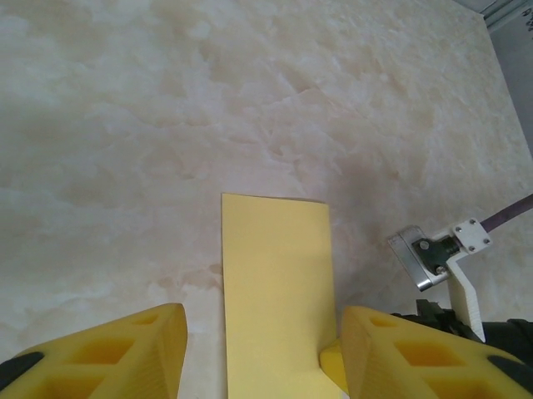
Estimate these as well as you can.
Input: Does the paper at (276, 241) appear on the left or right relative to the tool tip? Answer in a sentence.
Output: In this image, the paper sits on the gripper's right.
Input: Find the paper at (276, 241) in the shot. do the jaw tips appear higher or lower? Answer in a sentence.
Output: In the shot, the jaw tips appear lower than the paper at (276, 241).
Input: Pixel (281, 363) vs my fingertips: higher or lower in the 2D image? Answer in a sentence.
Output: Pixel (281, 363) is lower in the 2D image.
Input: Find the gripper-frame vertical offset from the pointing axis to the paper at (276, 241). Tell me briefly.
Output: Move the gripper 71 mm down.
